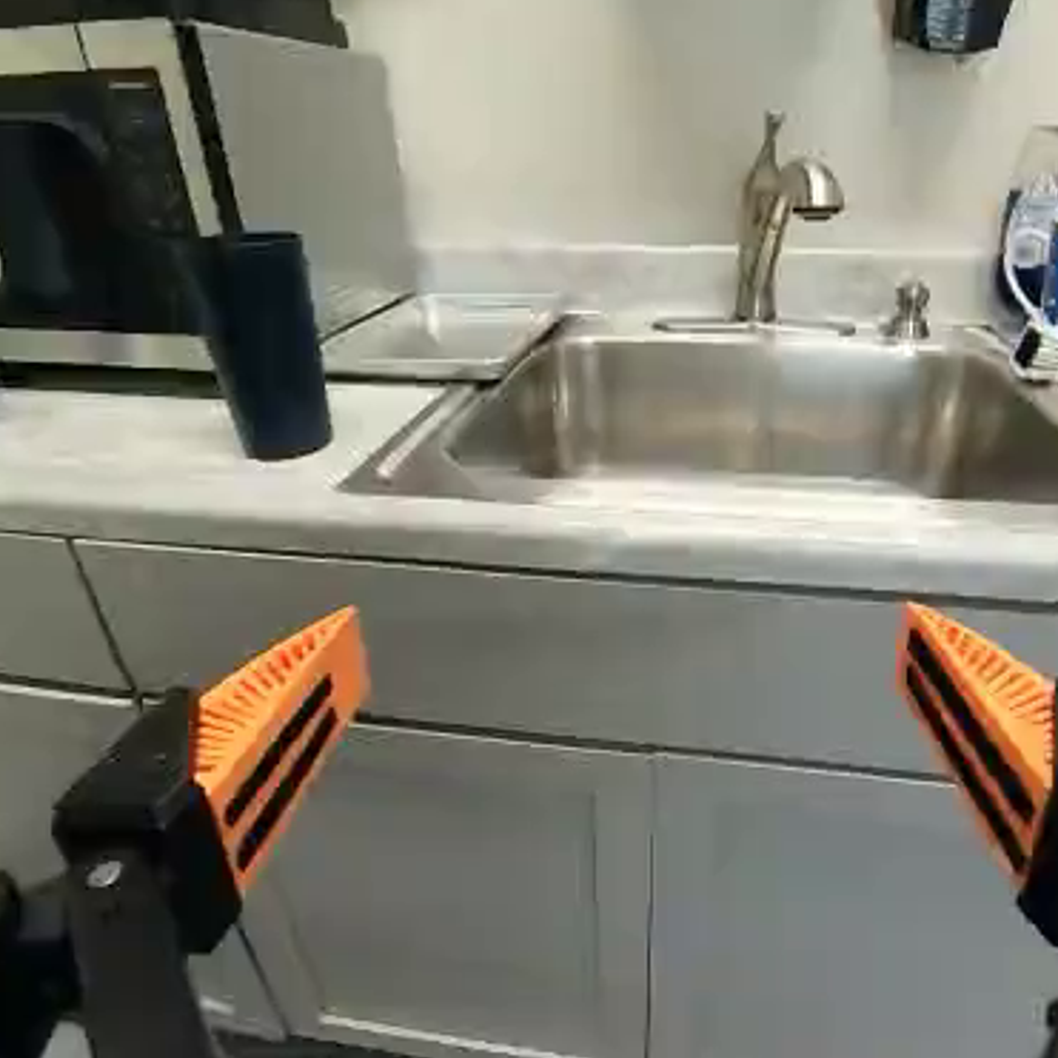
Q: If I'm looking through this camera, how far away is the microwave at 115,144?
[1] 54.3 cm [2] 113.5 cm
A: [1]
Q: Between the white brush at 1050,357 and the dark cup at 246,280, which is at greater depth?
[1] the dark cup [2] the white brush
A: [2]
